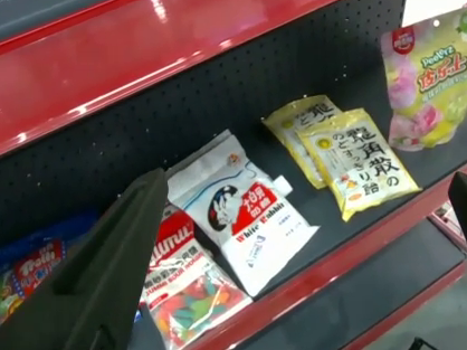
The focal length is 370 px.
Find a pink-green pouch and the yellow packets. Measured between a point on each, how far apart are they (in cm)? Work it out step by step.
Pink-green pouch: pixel (430, 75), depth ≈ 53.1 cm
Yellow packets: pixel (362, 167), depth ≈ 57.9 cm
Gap in the image plane ≈ 15.6 cm
Depth gap = 57.9 - 53.1 = 4.8 cm
Straight-line distance = sqrt(gap in the image plane^2 + depth gap^2) = sqrt(15.6^2 + 4.8^2) = 16.3 cm
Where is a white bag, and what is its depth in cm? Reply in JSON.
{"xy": [249, 215], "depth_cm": 53.7}
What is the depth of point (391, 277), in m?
0.914
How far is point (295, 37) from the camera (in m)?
0.603
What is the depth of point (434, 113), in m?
0.570
